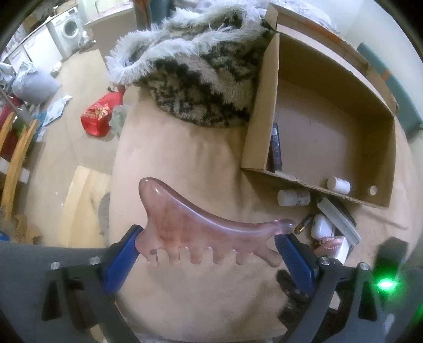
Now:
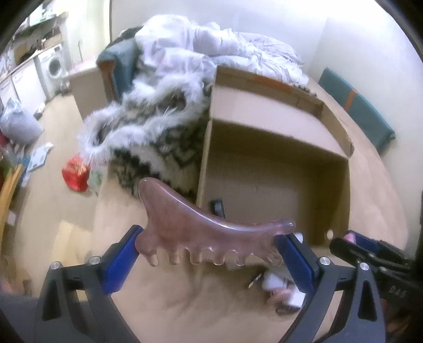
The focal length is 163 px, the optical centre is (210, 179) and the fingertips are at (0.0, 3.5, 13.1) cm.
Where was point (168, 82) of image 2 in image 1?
[222, 4]
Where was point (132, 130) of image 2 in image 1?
[179, 42]
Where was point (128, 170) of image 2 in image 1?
[169, 84]
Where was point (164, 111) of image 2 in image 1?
[217, 28]
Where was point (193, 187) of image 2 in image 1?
[247, 104]
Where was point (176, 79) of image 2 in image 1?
[230, 2]
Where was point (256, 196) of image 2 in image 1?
[309, 130]
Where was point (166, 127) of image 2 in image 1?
[220, 40]
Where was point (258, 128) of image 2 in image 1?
[322, 55]
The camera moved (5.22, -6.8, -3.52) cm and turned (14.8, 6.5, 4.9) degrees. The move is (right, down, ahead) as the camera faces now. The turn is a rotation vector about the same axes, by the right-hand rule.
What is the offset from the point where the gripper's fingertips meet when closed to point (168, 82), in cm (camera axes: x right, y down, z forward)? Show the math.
In image 1: (222, 4)
Lens distortion: too large to triangulate
Depth by eye ≈ 24.9 cm
Right of the camera ≈ -7.5 cm
Down from the camera ≈ -17.4 cm
From the fingertips = (right, down, depth) - fingertips = (-7.5, -17.4, 24.9) - (0.0, 3.5, 13.1) = (-7.5, -20.9, 11.8) cm
Would the fingertips close on that exact spot? no
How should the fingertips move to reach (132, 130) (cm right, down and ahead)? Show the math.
In image 1: (179, 42)
Lens distortion: too large to triangulate
Depth by eye ≈ 26.2 cm
Right of the camera ≈ -14.0 cm
Down from the camera ≈ -8.9 cm
From the fingertips = (right, down, depth) - fingertips = (-14.0, -8.9, 26.2) - (0.0, 3.5, 13.1) = (-14.0, -12.4, 13.1) cm
Would the fingertips close on that exact spot? no
